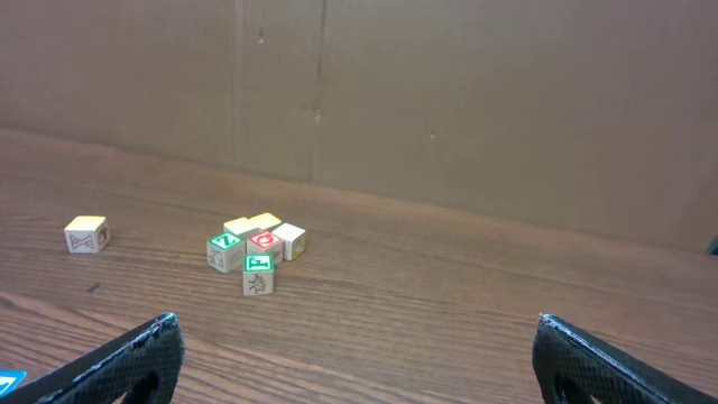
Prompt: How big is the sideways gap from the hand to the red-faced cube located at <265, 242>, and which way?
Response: Left: 10.3 cm.

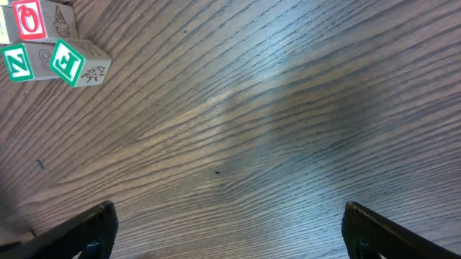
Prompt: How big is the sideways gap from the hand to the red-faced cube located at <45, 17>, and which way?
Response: Left: 14.9 cm.

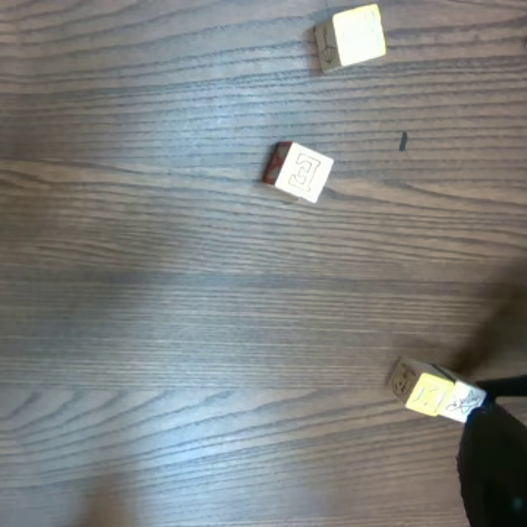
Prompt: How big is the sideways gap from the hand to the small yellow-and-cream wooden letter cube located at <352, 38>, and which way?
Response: Right: 8.8 cm.

